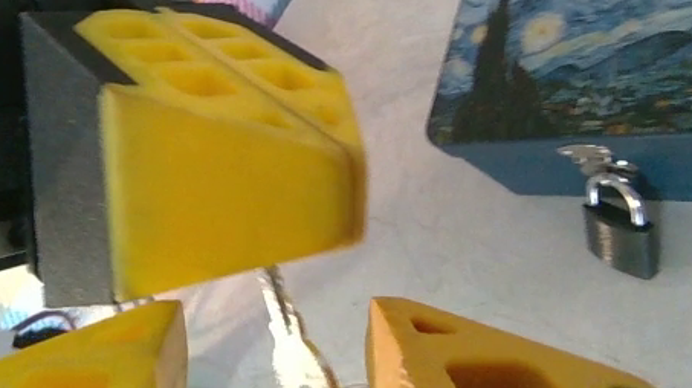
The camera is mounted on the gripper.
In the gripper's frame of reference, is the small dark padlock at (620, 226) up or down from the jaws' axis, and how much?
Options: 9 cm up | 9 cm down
9 cm down
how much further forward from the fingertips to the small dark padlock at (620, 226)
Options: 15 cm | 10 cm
15 cm
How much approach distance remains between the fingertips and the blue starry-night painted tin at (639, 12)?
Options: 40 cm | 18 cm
18 cm
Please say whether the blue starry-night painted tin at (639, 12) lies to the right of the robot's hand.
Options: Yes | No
Yes
